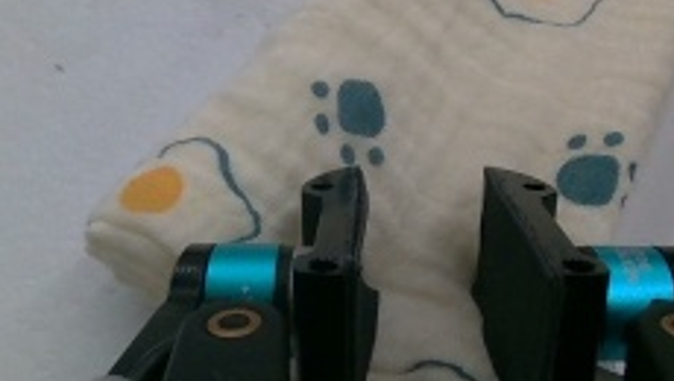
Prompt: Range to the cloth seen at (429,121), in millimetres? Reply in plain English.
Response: In camera coordinates, the cloth seen at (429,121) has a depth of 123 millimetres.

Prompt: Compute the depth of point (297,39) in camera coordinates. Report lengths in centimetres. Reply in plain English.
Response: From the viewpoint of this photo, point (297,39) is 12.5 centimetres away.

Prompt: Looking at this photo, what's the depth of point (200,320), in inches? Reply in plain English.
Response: Relative to the camera, point (200,320) sits at a depth of 2.8 inches.

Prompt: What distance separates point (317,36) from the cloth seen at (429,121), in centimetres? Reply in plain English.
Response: Taking depth into account, point (317,36) and the cloth seen at (429,121) are 2.8 centimetres apart.

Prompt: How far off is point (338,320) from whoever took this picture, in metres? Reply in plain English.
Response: Point (338,320) is at a depth of 0.073 metres.

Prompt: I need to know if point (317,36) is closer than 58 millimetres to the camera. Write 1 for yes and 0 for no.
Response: 0

